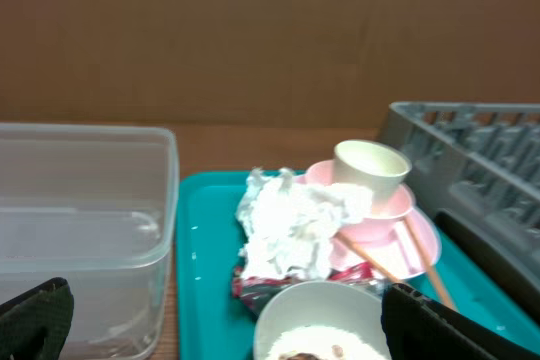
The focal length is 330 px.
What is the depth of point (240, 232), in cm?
36.0
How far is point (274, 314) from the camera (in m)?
0.240
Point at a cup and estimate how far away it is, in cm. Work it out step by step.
Pixel: (373, 166)
Opposite edges: (335, 146), (396, 189)
Apparent size = sqrt((396 - 335)^2 + (189 - 146)^2) = 75 px
Actual size: about 7.4 cm
Depth = focal length * actual size / apparent size = 330 * 7.4 / 75 = 32.6 cm
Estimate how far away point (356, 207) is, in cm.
29.5
